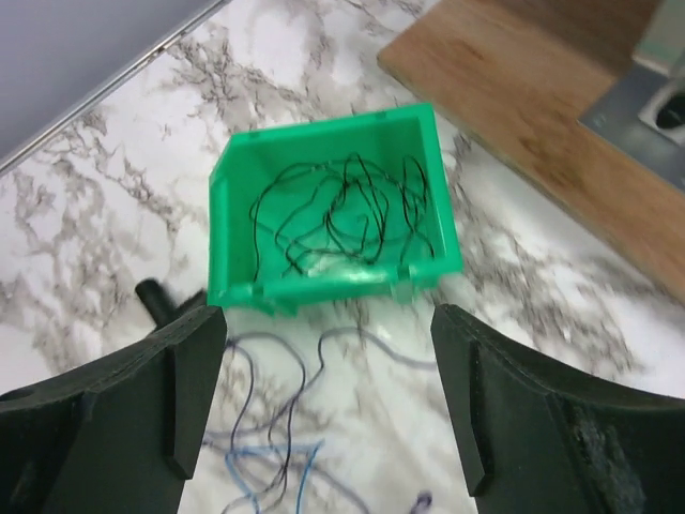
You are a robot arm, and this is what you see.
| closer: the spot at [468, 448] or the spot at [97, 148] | spot at [468, 448] |
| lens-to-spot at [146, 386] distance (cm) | 9.0 |
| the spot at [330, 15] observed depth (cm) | 42.1 |
